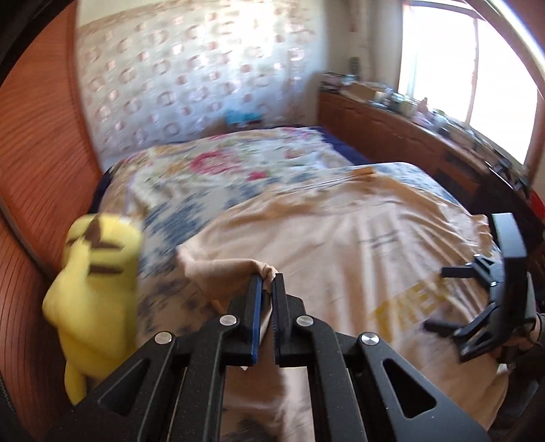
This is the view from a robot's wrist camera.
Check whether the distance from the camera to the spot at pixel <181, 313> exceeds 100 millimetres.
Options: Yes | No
Yes
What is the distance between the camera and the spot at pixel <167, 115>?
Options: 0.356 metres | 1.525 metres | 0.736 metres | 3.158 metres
1.525 metres
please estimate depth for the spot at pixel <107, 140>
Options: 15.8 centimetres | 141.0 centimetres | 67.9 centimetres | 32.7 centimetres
141.0 centimetres
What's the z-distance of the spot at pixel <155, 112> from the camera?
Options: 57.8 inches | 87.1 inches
57.8 inches
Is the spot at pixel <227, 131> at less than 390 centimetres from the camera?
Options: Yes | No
Yes
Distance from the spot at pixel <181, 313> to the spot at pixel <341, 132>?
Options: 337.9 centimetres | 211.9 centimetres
211.9 centimetres
